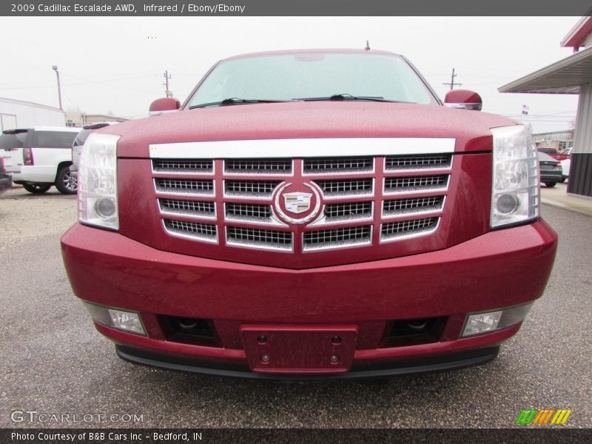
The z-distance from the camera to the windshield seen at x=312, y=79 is 2.87m.
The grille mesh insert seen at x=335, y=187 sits 1.69m from the camera.
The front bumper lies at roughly 1.68m from the camera.
